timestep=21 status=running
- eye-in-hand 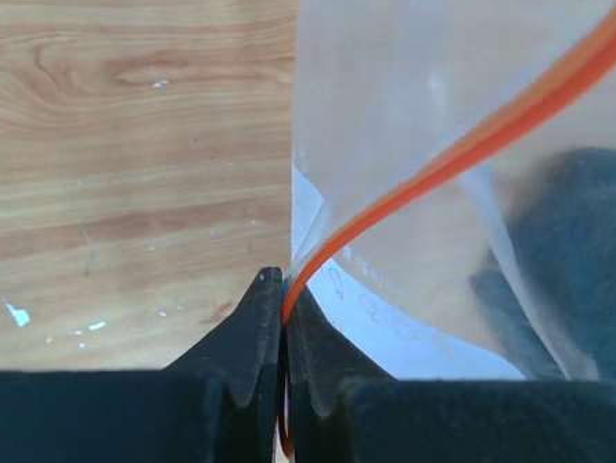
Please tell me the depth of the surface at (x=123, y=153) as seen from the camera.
319 mm
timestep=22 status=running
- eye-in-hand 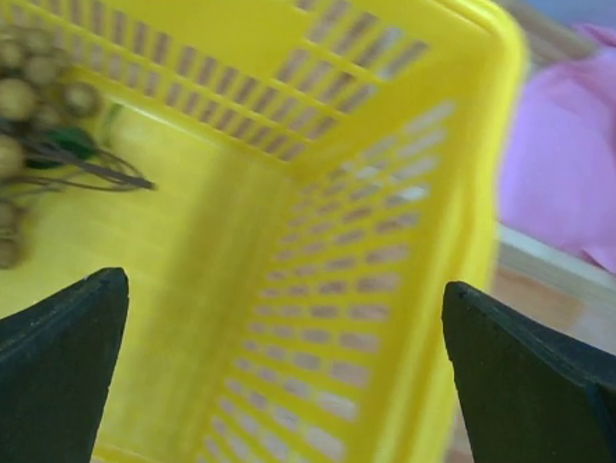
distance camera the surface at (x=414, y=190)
268 mm
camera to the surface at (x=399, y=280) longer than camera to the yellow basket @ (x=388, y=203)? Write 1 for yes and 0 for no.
0
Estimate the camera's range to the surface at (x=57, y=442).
106 mm
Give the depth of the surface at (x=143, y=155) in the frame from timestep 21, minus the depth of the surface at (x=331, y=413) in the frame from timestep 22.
75 mm
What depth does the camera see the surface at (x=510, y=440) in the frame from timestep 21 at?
33 mm
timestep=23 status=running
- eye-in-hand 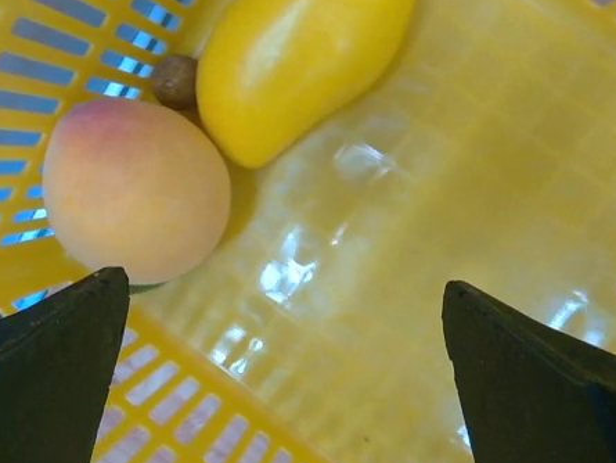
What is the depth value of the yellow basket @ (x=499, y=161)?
259 mm
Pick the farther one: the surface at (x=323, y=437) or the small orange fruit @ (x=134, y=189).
the surface at (x=323, y=437)
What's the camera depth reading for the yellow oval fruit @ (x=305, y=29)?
210 mm
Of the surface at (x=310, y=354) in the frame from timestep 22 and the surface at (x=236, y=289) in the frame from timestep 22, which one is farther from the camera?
the surface at (x=236, y=289) in the frame from timestep 22
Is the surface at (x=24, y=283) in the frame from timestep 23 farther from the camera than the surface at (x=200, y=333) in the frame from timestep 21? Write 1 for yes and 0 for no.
0
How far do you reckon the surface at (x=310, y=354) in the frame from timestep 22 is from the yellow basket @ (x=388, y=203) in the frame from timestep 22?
92 mm
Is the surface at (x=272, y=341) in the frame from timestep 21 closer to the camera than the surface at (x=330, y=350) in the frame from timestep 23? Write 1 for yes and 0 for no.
1
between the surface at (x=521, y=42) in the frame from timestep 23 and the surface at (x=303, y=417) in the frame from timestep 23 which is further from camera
the surface at (x=303, y=417) in the frame from timestep 23
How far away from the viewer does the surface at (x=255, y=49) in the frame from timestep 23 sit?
216 mm
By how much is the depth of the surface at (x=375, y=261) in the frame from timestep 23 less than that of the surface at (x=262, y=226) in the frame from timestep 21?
81 mm
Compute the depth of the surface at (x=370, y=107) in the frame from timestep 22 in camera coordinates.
336 mm
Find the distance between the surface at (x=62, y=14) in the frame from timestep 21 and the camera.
307 mm
